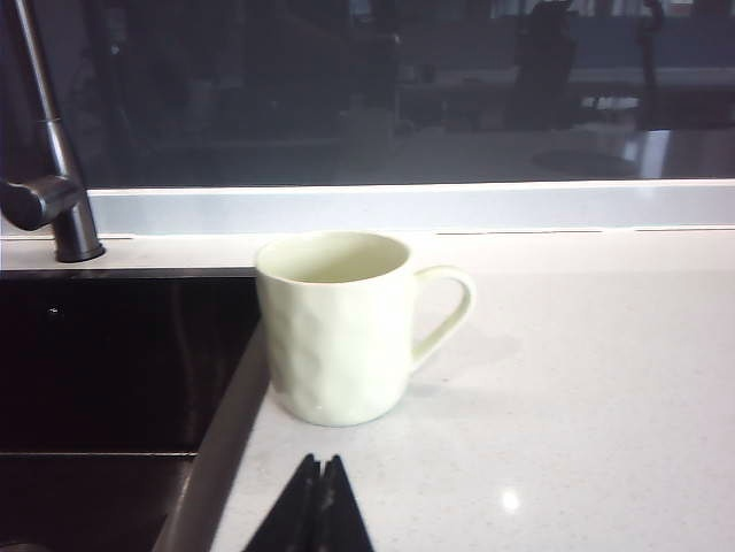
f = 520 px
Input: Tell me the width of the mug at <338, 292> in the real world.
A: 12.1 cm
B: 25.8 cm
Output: A
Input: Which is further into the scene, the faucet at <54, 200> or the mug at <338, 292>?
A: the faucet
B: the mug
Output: A
